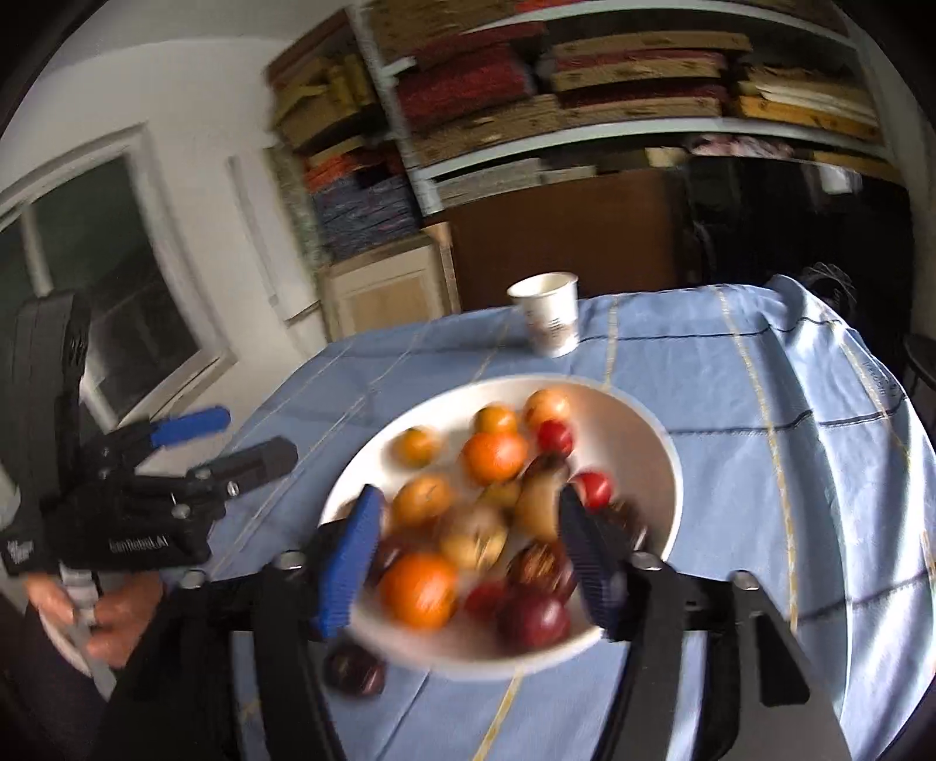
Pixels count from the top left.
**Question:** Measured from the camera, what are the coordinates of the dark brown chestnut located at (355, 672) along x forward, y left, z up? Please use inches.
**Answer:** (6.1, 2.6, -6.1)

